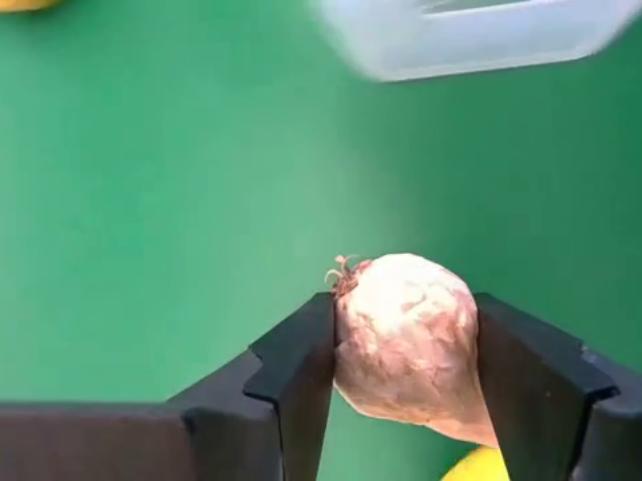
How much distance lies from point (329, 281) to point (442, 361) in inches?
4.20

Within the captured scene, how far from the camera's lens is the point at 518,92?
18.6 centimetres

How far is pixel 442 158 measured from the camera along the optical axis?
190 millimetres

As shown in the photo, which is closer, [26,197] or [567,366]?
[567,366]

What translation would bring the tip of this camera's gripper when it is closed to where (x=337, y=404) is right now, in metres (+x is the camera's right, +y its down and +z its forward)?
(-0.013, 0.050, 0.078)

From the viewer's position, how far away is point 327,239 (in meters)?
0.20

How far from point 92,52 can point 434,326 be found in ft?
0.78

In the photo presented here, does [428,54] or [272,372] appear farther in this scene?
[428,54]

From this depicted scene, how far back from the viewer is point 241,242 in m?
0.21

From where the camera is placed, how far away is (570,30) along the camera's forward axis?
6.92 inches

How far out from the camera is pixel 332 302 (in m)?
0.10

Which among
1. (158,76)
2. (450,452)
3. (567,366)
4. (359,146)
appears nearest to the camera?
(567,366)

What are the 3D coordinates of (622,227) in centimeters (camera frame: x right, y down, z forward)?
(12.5, -0.5, 16.8)

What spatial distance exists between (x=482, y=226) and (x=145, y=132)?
0.559ft

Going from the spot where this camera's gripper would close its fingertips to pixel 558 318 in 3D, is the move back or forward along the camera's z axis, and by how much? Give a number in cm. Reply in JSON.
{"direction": "forward", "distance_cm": 6.2}

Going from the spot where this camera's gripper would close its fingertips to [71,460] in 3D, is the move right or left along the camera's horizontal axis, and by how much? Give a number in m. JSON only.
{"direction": "left", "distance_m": 0.042}

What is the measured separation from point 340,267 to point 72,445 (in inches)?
6.26

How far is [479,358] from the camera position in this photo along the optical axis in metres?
0.09

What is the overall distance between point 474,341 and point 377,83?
0.14m

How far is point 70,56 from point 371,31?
0.531 feet

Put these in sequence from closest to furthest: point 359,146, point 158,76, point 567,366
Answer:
1. point 567,366
2. point 359,146
3. point 158,76

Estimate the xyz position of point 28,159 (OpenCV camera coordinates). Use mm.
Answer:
(-151, -42, 239)

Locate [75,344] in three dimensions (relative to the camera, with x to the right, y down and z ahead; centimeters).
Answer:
(-11.7, 5.0, 21.8)

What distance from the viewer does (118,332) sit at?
21.4 cm

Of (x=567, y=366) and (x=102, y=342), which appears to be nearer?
(x=567, y=366)

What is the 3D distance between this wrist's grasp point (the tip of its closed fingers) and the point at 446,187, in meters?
0.10

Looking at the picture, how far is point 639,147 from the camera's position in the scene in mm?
171
